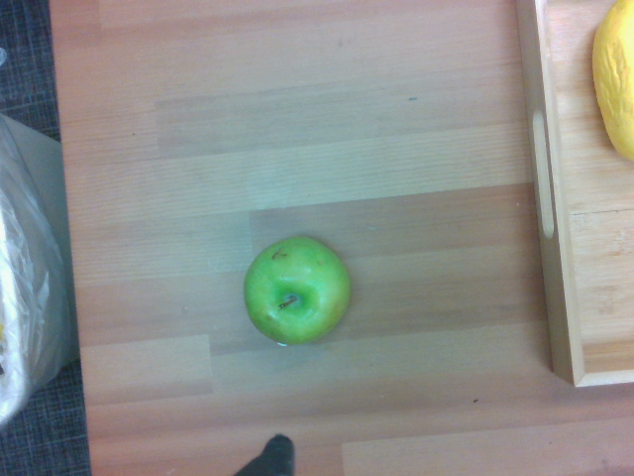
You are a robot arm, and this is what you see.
Would you say the stem plainly at (289,301) or the spot at (85,211) is farther from the camera?
1) the spot at (85,211)
2) the stem plainly at (289,301)
1
Camera distance of the spot at (611,340)?
1) 241 millimeters
2) 393 millimeters
2
depth from camera for the spot at (407,48)
1) 593 millimeters
2) 857 millimeters
3) 284 millimeters
4) 410 millimeters
4
Depth reading at the spot at (225,421)?
1) 267 millimeters
2) 403 millimeters
2
